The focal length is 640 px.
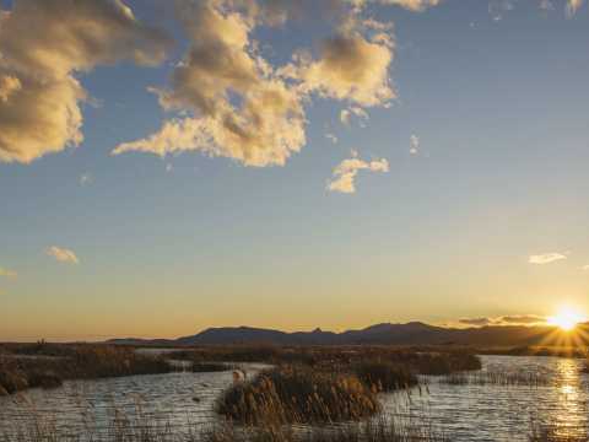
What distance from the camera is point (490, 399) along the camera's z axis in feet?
81.7

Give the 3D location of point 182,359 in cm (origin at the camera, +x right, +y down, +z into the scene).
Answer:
(-1001, 1233, 5714)

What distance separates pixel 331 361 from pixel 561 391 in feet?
45.0

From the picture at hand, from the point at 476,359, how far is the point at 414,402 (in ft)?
100

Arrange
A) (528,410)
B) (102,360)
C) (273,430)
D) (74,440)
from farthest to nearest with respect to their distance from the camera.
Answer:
(102,360) → (528,410) → (74,440) → (273,430)

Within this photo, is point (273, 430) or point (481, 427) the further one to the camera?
point (481, 427)

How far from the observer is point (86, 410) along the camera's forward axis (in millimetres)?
20531

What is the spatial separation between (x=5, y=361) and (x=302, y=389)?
25.4m

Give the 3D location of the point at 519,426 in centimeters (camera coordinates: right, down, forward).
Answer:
(625, 572, 1802)

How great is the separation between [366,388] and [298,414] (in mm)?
5346

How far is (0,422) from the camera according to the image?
17.0 meters

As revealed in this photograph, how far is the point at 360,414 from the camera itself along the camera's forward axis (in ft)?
60.9

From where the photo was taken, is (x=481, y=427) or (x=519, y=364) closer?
(x=481, y=427)

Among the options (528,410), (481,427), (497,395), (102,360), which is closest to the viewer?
(481,427)

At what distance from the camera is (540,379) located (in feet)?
113

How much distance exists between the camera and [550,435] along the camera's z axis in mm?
15048

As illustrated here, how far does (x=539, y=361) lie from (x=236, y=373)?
50127mm

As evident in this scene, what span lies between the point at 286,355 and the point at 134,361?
658 inches

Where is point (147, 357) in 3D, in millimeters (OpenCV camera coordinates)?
(-9796, 9155, 42766)

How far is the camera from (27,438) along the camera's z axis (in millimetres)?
14210

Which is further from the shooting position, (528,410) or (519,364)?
(519,364)

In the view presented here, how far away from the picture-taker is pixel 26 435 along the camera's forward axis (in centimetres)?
1519

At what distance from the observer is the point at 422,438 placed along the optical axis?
14.9m
